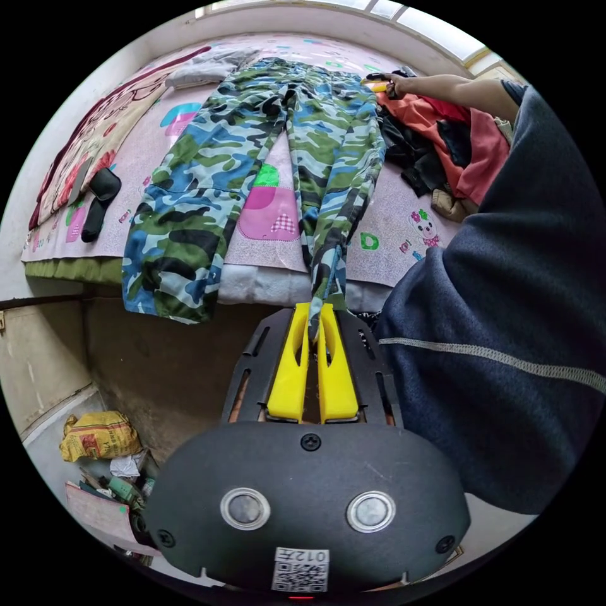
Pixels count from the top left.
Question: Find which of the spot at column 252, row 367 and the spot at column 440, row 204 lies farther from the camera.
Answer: the spot at column 440, row 204

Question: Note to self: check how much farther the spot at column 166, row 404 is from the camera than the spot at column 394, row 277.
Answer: 616 millimetres

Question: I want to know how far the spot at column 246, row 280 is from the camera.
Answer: 327 millimetres

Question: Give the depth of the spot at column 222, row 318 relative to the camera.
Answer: 1083 millimetres

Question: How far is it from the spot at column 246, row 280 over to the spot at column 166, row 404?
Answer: 1421 millimetres

